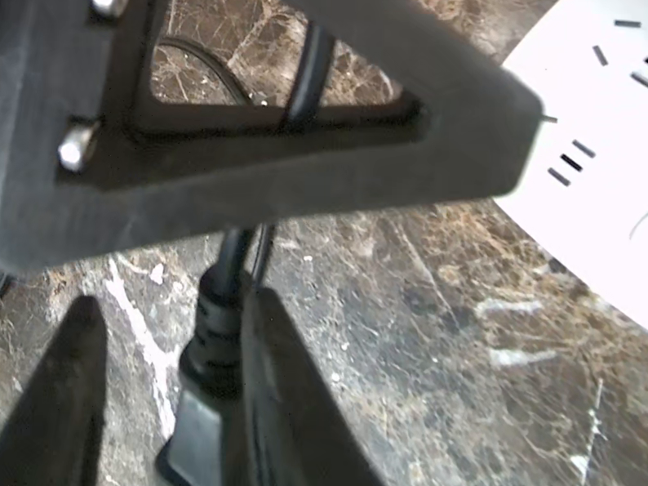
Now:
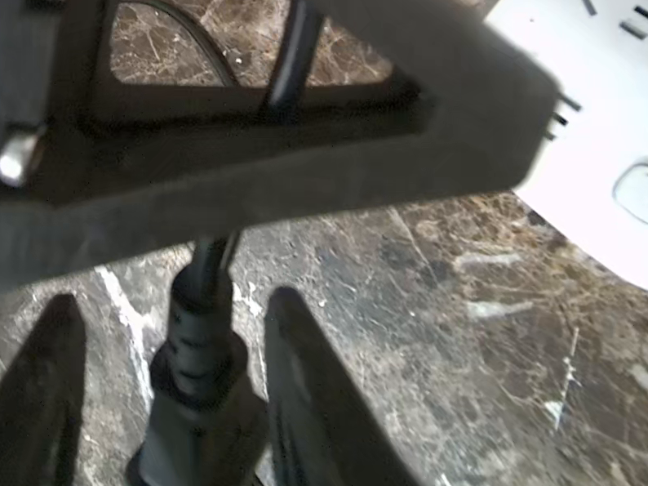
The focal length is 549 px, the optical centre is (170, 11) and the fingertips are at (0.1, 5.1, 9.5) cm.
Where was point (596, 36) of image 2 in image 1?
[607, 85]
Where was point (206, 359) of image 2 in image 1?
[229, 356]
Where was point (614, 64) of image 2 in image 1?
[626, 113]
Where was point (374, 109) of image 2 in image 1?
[381, 123]
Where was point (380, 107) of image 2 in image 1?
[387, 122]
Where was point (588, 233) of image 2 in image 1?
[605, 280]
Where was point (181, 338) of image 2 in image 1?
[208, 330]
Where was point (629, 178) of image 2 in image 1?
[645, 224]
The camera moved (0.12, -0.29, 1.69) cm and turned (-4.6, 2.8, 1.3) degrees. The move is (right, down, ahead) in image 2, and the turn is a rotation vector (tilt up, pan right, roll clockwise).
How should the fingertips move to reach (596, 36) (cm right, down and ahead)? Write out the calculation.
Same point in image 1: (607, 85)
Lens distortion: small
With the camera's turn undone = (607, 85) rotated by (4.6, -2.8, -1.3) degrees = (563, 29)
Disparity in x = 563 - 596 = -33 px
Pixels from centre = 563 - 170 = 393 px
Depth = (focal length * move right - pixels from centre * move ahead) / disparity = (549 * 0.12 - 393 * 1.69) / (-33) = (65.88 - 664.17) / (-33) = -598.29 / (-33) = 18.1 cm
Right of the camera = (x - centre x) * depth / focal length = (596 - 170) * 18.1 / 549 = 14.0 cm
Down from the camera = (y - centre y) * depth / focal length = (36 - 11) * 18.1 / 549 = 0.8 cm
Offset = (right, down, depth) - fingertips = (14.0, 0.8, 18.1) - (0.1, 5.1, 9.5) = (13.9, -4.3, 8.6) cm
Between the fingers? no
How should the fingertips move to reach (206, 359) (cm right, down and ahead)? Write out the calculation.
Same point in image 1: (229, 356)
Lens distortion: small
With the camera's turn undone = (229, 356) rotated by (4.6, -2.8, -1.3) degrees = (207, 295)
Disparity in y = 295 - 359 = -64 px
Pixels from centre = 295 - 11 = 284 px
Depth = (focal length * move down - pixels from centre * move ahead) / disparity = (549 * (-0.29) - 284 * 1.69) / (-64) = (-159.21 - 479.96) / (-64) = -639.17 / (-64) = 10.0 cm
Right of the camera ~ 0.7 cm
Down from the camera ~ 5.9 cm
Offset = (right, down, depth) - fingertips = (0.7, 5.9, 10.0) - (0.1, 5.1, 9.5) = (0.6, 0.8, 0.5) cm
Between the fingers? yes
